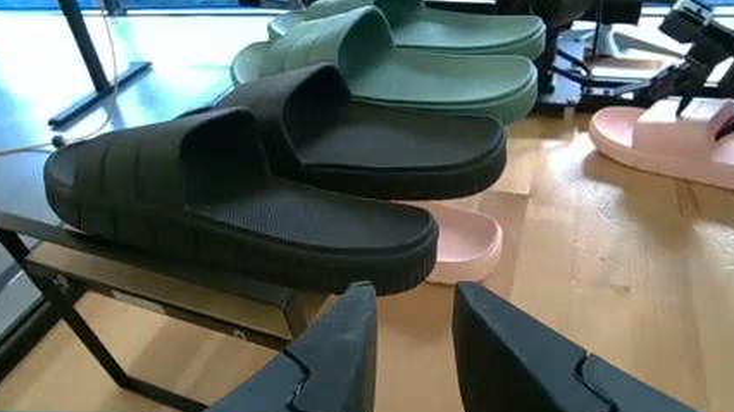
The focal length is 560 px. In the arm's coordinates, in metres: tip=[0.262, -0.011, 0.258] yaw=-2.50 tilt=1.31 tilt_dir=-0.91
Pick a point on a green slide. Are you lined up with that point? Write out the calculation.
Green slide: pixel (400, 78)
Going straight down, the gripper lands: below the picture
Gap right in the picture ≈ 0.021 m
Gap up in the picture ≈ 0.346 m
Picture right, in the arm's axes = (cos(yaw), sin(yaw)) = (cos(-2.50), sin(-2.50)) = (-0.801, -0.598)
Picture up, in the arm's axes = (-sin(yaw), cos(yaw)) = (0.598, -0.801)
Move = gap right × picture right + gap up × picture up = 0.021 × (-0.801, -0.598) + 0.346 × (0.598, -0.801) = (0.190, -0.290) m
Target = tip + move = (0.262, -0.011) + (0.190, -0.290) = (0.452, -0.301) m
Length of the move = √(0.190² + (-0.290)²) = 0.347 m
Lined up (within 0.02 m)? 0.347 ≥ 0.02, so no
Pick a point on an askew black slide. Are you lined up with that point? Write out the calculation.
Askew black slide: pixel (166, 187)
Going straight down, the gripper lands: below the picture
Gap right in the picture ≈ -0.106 m
Gap up in the picture ≈ 0.153 m
Picture right, in the arm's axes = (cos(yaw), sin(yaw)) = (cos(-2.50), sin(-2.50)) = (-0.801, -0.598)
Picture up, in the arm's axes = (-sin(yaw), cos(yaw)) = (0.598, -0.801)
Move = gap right × picture right + gap up × picture up = -0.106 × (-0.801, -0.598) + 0.153 × (0.598, -0.801) = (0.176, -0.059) m
Target = tip + move = (0.262, -0.011) + (0.176, -0.059) = (0.438, -0.070) m
Length of the move = √(0.176² + (-0.059)²) = 0.186 m
Lined up (within 0.02 m)? 0.186 ≥ 0.02, so no
